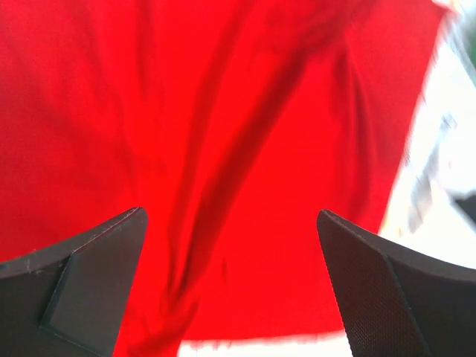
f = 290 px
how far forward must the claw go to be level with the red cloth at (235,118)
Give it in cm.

12.8 centimeters.

